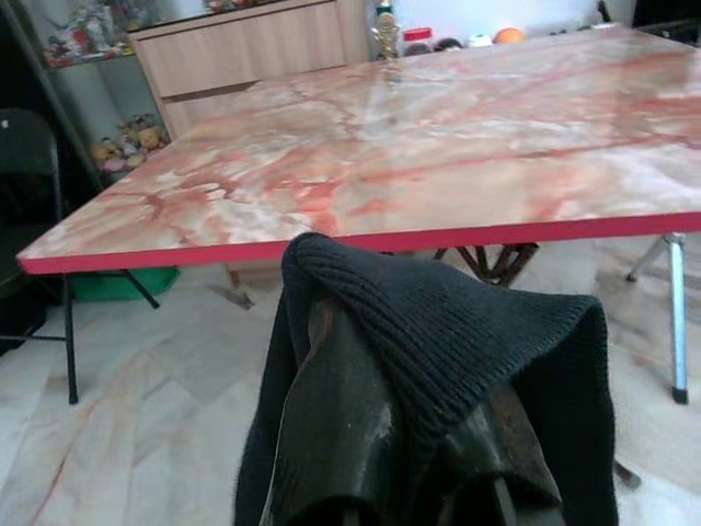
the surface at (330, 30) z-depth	109.8 centimeters
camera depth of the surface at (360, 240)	36.1 centimeters
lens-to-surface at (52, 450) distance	115.2 centimeters
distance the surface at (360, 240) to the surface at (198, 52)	105.2 centimeters
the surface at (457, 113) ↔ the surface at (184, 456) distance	98.8 centimeters
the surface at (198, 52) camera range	116.5 centimeters
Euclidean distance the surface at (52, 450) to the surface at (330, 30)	129.6 centimeters
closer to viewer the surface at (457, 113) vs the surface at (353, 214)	the surface at (353, 214)
